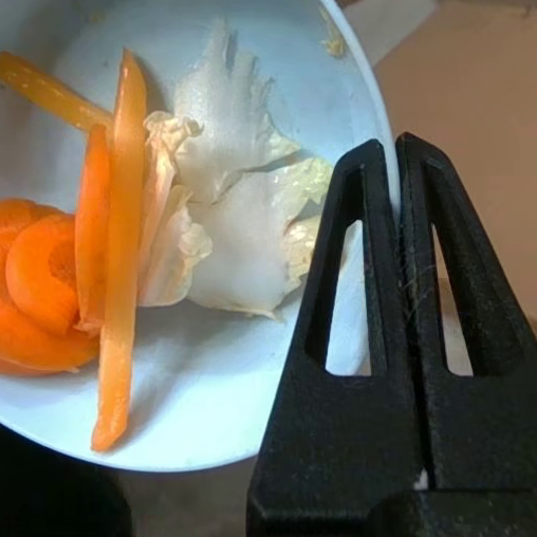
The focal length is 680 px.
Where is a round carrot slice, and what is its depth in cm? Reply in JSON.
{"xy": [40, 262], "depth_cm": 15.9}
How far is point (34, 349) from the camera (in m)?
0.163
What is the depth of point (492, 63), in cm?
93.8
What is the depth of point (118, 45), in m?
0.169
